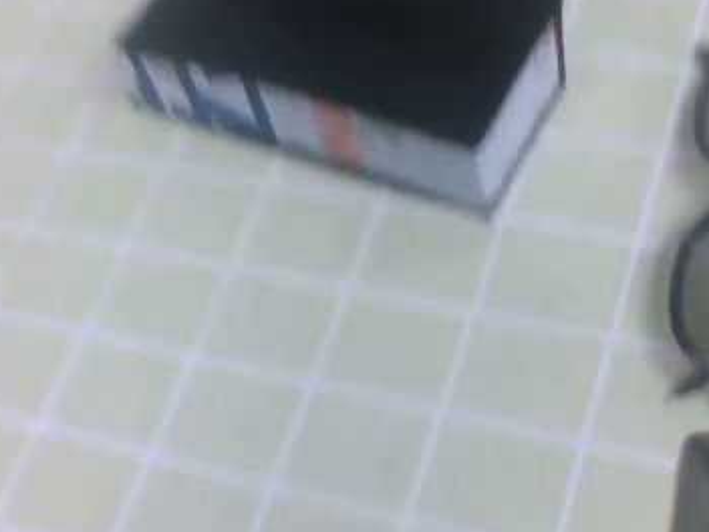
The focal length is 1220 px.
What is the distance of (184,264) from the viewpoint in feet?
1.543

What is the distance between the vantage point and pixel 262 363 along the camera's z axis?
0.439 metres

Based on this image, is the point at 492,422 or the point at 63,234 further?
the point at 63,234

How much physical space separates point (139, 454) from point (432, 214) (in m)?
0.140

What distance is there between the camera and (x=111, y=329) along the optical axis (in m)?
0.461

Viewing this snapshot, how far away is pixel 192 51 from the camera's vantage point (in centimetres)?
48.3

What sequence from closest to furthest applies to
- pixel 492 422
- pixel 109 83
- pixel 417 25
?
pixel 492 422 < pixel 417 25 < pixel 109 83

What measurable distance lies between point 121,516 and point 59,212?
0.467 ft

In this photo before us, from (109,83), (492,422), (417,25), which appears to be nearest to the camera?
(492,422)

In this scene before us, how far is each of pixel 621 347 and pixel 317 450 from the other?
10.9 centimetres

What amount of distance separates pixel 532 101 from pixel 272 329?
5.02 inches

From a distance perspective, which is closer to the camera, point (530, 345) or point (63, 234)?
point (530, 345)

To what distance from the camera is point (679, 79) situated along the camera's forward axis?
0.468m

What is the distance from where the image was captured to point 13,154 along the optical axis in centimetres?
52.7

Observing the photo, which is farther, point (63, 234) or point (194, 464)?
point (63, 234)

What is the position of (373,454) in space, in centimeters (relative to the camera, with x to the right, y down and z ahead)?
(0.7, 6.4, 41.4)

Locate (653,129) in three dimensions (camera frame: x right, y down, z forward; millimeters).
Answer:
(110, -50, 460)

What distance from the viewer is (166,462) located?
42.5cm

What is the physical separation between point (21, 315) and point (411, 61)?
0.592 ft

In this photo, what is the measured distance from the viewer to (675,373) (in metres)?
0.405

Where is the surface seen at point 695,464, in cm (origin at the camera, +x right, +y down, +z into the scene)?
(3.1, 1.8, 11.1)

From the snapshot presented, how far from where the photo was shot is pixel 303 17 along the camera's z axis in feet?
1.573

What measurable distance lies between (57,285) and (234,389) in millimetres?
94
